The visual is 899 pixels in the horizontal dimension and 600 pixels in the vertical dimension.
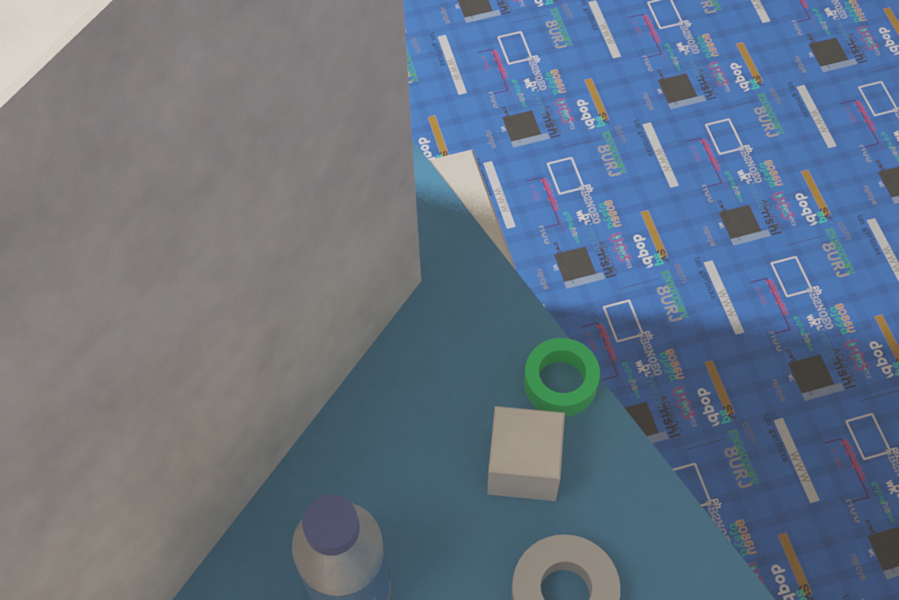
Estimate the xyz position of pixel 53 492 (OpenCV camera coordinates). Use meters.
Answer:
(-0.184, 0.090, 0.570)

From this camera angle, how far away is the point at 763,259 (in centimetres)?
178.9

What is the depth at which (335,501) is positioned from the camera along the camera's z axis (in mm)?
662

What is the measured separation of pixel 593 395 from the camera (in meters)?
0.826

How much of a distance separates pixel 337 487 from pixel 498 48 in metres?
1.293

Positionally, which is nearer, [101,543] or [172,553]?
[101,543]

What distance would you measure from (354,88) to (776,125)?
1400 millimetres

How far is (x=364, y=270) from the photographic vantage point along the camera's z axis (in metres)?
0.773

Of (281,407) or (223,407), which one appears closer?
(223,407)

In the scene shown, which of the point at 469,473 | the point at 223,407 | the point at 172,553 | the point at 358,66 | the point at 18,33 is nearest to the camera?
the point at 18,33

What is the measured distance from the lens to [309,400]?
0.808 meters

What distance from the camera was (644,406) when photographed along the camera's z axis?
168.2 cm

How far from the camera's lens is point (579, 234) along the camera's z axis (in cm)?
181.3

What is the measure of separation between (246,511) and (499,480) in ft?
0.550

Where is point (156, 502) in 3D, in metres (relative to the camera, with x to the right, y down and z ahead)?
(-0.162, 0.112, 0.678)

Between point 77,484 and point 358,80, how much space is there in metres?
0.243

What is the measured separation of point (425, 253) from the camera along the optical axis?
89.4 centimetres
